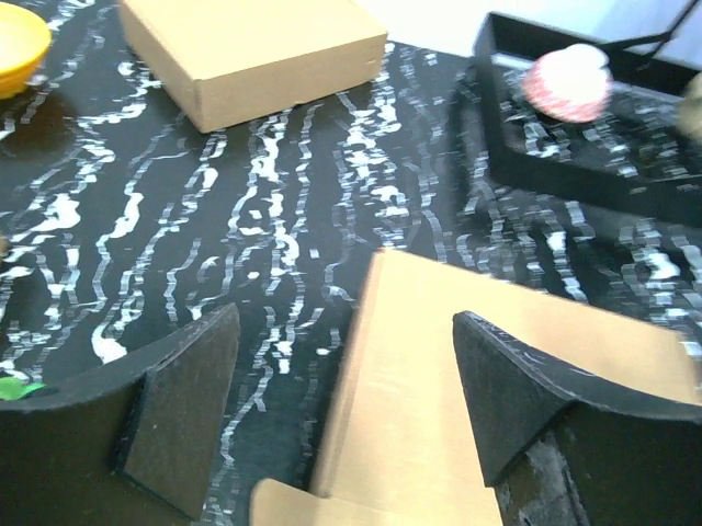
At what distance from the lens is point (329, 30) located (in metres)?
0.496

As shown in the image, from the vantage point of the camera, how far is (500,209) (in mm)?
473

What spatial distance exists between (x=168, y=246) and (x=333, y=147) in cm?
21.1

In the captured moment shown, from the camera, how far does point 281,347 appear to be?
33.8 cm

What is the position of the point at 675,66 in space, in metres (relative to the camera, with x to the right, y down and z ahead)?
(0.465, -0.290, 0.610)

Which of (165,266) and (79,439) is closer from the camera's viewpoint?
(79,439)

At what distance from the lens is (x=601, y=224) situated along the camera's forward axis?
49.2 centimetres

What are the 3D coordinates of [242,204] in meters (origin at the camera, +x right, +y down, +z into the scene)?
(-0.105, -0.060, 0.409)

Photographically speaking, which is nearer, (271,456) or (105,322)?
(271,456)

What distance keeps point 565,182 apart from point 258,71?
0.342 meters

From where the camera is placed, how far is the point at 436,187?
0.473 metres

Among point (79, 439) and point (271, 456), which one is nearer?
point (79, 439)

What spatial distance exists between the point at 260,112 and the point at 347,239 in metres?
0.189

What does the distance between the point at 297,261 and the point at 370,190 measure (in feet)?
0.398

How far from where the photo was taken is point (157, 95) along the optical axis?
18.52 inches

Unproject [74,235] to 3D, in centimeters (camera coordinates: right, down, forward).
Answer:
(-23.5, -2.7, 35.8)

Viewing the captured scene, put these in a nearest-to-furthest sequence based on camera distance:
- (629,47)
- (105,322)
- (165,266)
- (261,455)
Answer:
(261,455), (105,322), (165,266), (629,47)

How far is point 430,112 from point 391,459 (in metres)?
0.442

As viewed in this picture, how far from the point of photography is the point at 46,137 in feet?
1.344

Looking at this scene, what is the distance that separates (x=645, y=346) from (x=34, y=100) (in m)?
0.608

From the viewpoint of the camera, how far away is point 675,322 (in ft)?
1.407

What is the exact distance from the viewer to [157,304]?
338 mm

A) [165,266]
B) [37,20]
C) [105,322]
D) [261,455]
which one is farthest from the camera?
[37,20]
